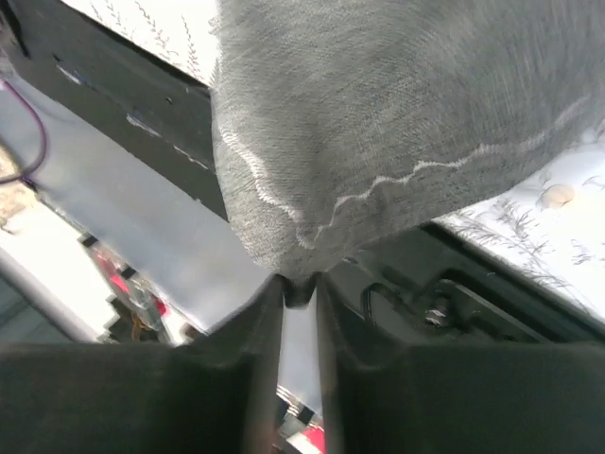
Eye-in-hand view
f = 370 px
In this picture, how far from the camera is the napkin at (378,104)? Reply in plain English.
The range from the camera to the napkin at (378,104) is 110 mm.

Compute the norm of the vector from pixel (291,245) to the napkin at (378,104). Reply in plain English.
Straight-line distance, pixel (291,245) to the napkin at (378,104): 51 mm.

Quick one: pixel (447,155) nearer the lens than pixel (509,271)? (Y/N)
Y

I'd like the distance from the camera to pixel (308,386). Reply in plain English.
The z-distance from the camera to pixel (308,386) is 520 mm.

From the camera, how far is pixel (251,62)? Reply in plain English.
Pixel (251,62) lies at roughly 110 mm from the camera.

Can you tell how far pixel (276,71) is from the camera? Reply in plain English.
Pixel (276,71) appears at a camera distance of 109 mm.

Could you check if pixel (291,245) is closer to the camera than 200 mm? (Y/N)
Y

